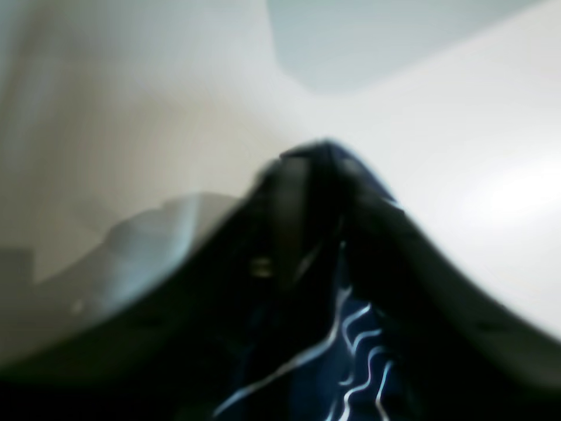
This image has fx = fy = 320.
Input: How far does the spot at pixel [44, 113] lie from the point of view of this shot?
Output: The spot at pixel [44, 113] sits about 203 millimeters away.
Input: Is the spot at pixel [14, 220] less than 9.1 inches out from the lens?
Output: Yes
